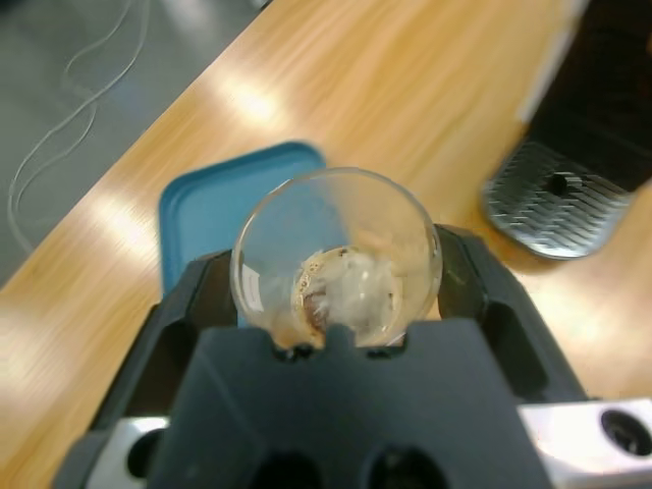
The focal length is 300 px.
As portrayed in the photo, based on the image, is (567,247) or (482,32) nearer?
(567,247)

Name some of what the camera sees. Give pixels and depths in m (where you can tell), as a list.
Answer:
- drip tray (556, 199): 0.212 m
- blue tray (204, 209): 0.290 m
- bench (255, 103): 0.314 m
- glass (337, 256)

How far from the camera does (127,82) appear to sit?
4.836 ft

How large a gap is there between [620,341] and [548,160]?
136mm

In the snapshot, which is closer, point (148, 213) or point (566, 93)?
point (566, 93)

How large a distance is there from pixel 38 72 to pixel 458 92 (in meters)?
2.458

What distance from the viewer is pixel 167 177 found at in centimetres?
30.8

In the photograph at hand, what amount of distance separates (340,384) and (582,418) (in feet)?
0.124

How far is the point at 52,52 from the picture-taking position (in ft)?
5.502

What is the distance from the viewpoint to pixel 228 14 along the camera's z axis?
1.471 metres

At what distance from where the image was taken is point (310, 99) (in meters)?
0.303

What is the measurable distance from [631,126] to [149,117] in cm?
169.2

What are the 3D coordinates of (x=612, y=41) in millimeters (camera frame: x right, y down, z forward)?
(137, -109, 141)

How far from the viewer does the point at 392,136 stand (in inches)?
10.85

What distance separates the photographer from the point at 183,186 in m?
0.296

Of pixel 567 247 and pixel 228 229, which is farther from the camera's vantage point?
pixel 228 229

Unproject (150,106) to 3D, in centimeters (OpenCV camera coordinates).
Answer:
(-85.2, -73.6, 140.2)

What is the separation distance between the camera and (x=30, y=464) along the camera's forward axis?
0.255 metres
